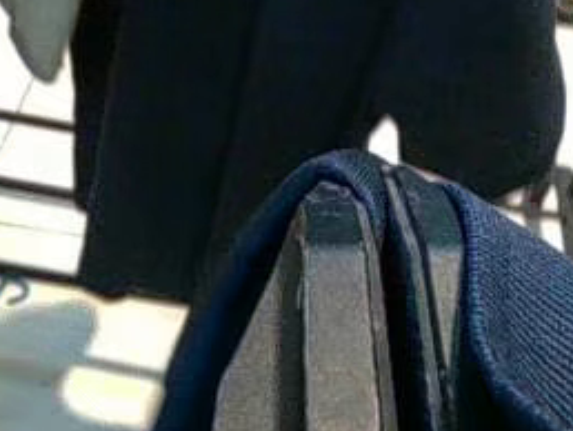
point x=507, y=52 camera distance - 43.8 cm.
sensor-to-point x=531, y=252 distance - 8.8 cm.
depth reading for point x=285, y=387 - 7.3 cm.
